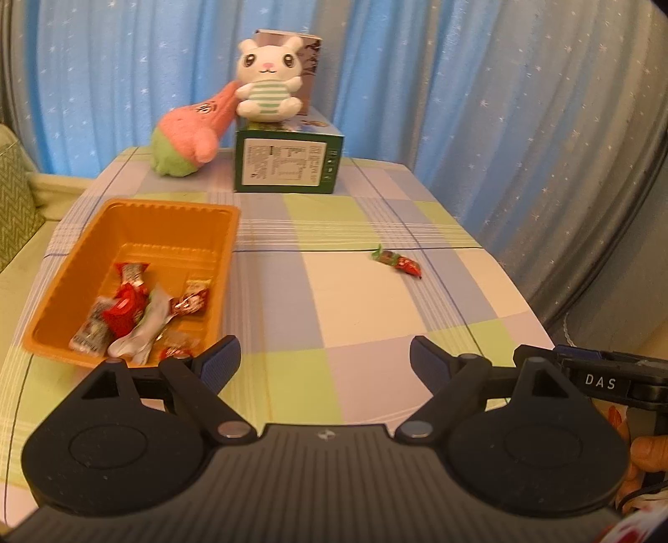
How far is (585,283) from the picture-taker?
106.5 cm

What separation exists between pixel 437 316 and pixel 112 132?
1.175 m

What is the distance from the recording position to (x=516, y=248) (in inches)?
44.24

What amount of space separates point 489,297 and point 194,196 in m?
0.570

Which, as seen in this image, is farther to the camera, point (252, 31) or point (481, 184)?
point (481, 184)

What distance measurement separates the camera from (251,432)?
0.193 ft

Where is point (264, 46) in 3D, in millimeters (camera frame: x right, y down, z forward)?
(-120, -421, 488)

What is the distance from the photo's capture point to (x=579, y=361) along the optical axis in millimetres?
151

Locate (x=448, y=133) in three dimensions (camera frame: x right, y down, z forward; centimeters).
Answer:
(39.1, -42.0, 88.3)

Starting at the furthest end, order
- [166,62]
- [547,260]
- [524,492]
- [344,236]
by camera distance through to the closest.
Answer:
[547,260] > [166,62] > [344,236] > [524,492]

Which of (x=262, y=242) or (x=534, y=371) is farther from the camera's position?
(x=262, y=242)

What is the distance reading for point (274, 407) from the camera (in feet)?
0.958

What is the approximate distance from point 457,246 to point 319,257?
0.295m

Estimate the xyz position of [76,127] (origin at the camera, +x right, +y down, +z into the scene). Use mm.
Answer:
(-981, -538, 839)

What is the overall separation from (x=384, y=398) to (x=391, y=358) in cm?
5.7

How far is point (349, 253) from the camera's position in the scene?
1.663 ft

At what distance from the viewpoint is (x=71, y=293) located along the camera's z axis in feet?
0.912

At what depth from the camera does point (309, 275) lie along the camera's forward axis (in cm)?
45.1

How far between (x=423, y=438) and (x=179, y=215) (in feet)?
1.441

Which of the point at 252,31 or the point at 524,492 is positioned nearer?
the point at 524,492

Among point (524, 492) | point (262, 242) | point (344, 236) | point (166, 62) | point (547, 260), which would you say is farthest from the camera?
point (547, 260)

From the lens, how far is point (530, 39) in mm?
586

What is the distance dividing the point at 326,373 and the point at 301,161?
40.5 cm
